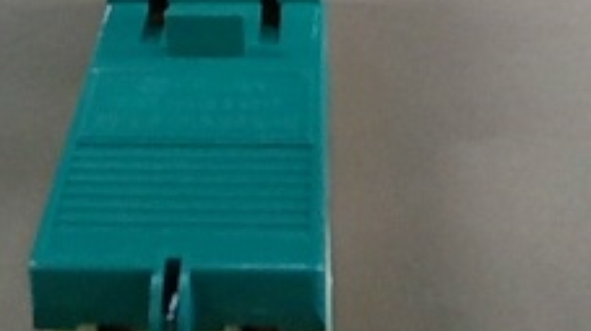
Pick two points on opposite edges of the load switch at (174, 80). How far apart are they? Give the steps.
Actual size ≈ 4.3 cm
Edge pixels: (84, 80), (326, 80)
Size in the image = 326 - 84 = 242 px
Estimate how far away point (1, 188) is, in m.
0.199
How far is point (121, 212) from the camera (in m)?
0.152
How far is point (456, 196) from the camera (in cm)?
19.5
